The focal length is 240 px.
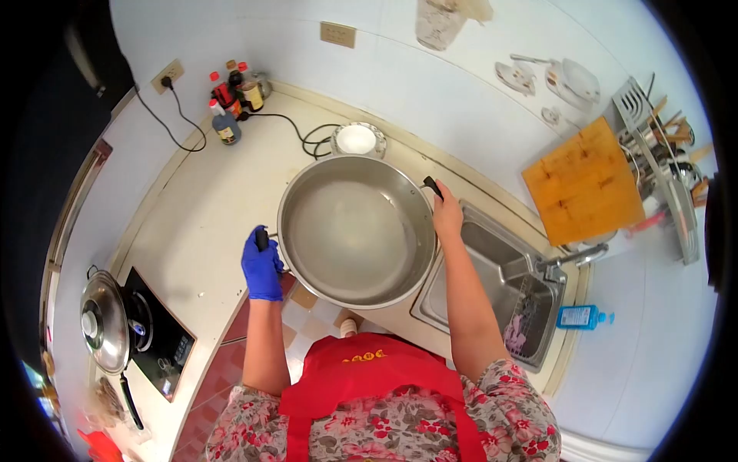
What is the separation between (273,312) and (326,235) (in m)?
0.255

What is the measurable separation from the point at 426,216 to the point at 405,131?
39.8 cm

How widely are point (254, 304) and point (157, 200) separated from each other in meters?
0.775

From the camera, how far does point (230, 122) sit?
0.682 m

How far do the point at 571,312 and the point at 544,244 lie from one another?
29.9cm

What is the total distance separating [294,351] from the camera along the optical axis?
1.220m

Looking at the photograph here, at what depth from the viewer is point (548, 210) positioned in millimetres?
488

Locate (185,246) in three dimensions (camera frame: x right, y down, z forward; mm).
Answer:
(-614, 44, 653)

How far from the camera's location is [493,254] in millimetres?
1048

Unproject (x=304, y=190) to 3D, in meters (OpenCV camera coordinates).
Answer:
(-0.143, -0.105, 0.565)

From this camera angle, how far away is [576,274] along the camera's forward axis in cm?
73.7

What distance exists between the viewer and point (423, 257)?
534 millimetres

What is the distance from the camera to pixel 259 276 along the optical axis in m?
0.337

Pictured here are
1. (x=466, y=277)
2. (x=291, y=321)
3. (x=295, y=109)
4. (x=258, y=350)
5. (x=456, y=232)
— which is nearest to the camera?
(x=258, y=350)

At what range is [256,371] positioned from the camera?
0.306 m

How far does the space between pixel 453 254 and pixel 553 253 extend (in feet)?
2.177

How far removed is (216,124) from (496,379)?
975 millimetres

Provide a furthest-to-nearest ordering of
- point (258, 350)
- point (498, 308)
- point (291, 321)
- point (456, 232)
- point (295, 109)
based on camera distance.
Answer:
1. point (291, 321)
2. point (498, 308)
3. point (295, 109)
4. point (456, 232)
5. point (258, 350)

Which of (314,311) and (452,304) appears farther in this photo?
(314,311)

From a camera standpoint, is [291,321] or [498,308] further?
[291,321]

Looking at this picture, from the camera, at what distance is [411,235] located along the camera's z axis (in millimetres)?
604

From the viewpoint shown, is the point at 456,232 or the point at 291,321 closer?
the point at 456,232

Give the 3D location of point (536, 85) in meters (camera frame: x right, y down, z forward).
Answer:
(0.418, -0.357, 0.370)
